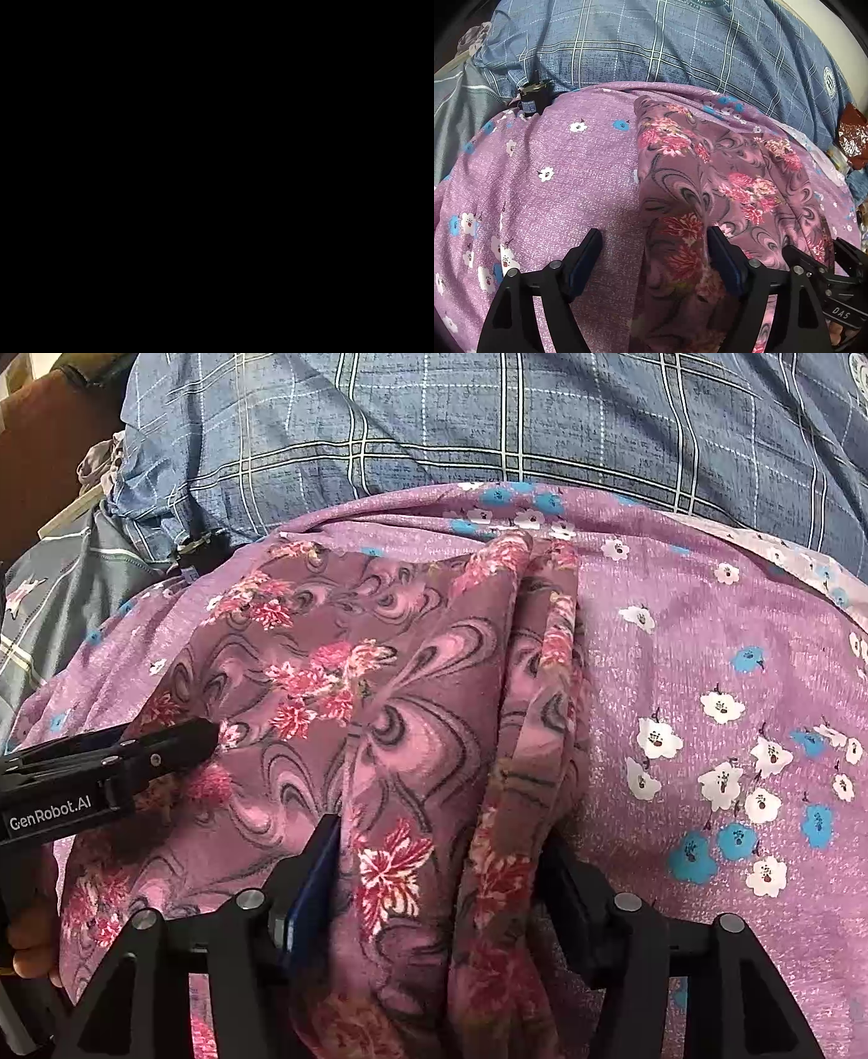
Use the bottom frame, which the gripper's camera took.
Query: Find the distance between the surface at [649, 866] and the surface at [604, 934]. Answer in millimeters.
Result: 66 millimeters
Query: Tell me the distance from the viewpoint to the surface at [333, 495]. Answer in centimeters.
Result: 32.9 centimeters
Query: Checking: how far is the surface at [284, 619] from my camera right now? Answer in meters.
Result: 0.182 meters
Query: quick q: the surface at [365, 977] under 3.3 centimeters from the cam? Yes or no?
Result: no
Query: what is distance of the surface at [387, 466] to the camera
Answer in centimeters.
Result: 30.2 centimeters
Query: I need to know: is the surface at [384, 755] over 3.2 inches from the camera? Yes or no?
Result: yes
